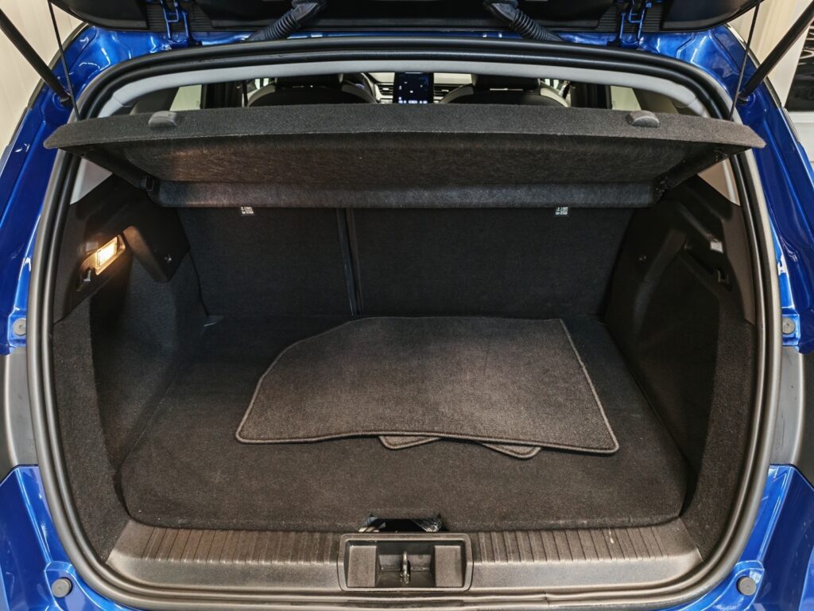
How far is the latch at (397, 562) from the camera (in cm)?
82.8
